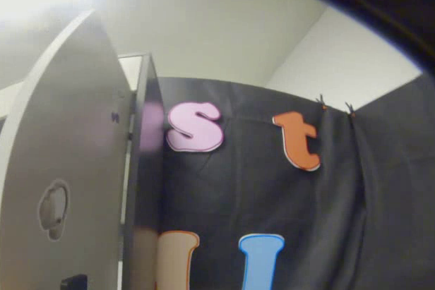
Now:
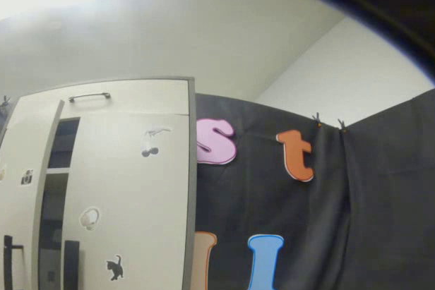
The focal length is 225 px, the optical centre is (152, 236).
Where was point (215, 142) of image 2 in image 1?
[197, 128]
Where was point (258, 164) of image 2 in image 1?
[250, 152]
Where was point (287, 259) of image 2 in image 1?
[288, 262]
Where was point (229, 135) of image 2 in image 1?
[215, 118]
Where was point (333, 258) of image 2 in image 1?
[345, 262]
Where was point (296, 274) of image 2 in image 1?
[301, 280]
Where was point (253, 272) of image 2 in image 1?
[246, 278]
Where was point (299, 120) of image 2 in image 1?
[300, 102]
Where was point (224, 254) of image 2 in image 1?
[210, 257]
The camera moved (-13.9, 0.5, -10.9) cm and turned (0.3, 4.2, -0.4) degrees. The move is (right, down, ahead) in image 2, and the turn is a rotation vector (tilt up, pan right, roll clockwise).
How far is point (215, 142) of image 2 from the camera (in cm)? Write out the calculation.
In image 1: (197, 128)
Lens distortion: too large to triangulate
Estimated depth ~ 79.6 cm
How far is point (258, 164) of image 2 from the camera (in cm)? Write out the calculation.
In image 1: (250, 152)
Lens distortion: too large to triangulate
Estimated depth ~ 79.0 cm
